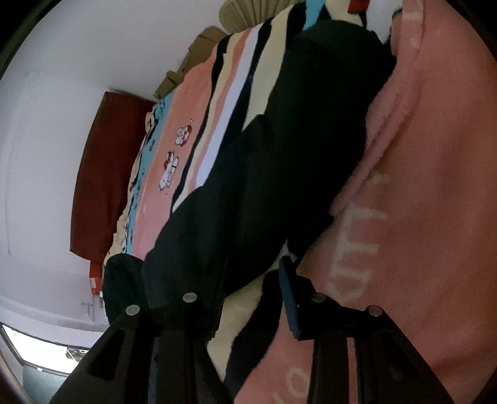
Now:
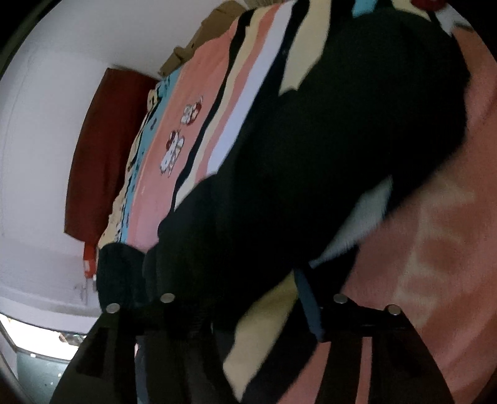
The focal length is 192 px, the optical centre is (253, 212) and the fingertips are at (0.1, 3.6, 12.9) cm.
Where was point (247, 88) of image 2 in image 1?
[224, 111]
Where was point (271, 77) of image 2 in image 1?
[241, 102]
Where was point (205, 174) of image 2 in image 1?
[194, 188]
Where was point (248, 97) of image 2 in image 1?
[225, 119]
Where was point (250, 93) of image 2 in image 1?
[226, 116]
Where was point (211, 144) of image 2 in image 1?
[198, 163]
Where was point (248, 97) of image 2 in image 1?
[225, 120]
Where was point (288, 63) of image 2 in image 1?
[252, 89]
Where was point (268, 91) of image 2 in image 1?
[238, 116]
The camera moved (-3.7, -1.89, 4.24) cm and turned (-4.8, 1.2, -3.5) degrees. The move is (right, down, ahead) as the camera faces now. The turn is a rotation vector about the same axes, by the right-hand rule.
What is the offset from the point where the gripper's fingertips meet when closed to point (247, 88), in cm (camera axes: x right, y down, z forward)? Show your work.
Match in image 1: (224, 111)
Lens distortion: too large to triangulate
Depth ≈ 24.8 cm
Right of the camera ≈ -0.9 cm
Down from the camera ≈ -18.8 cm
From the fingertips = (right, down, depth) − fingertips = (-0.9, -18.8, 24.8) − (0.1, 3.6, 12.9) = (-1.0, -22.4, 11.9) cm
Would closing now pinch that exact spot? no
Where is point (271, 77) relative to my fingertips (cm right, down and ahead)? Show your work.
Match in image 1: (241, 102)
Lens distortion: too large to triangulate
Depth ≈ 20.5 cm
Right of the camera ≈ 2.5 cm
Down from the camera ≈ -17.6 cm
From the fingertips = (right, down, depth) − fingertips = (2.5, -17.6, 20.5) − (0.1, 3.6, 12.9) = (2.4, -21.2, 7.6) cm
Would closing now pinch that exact spot? no
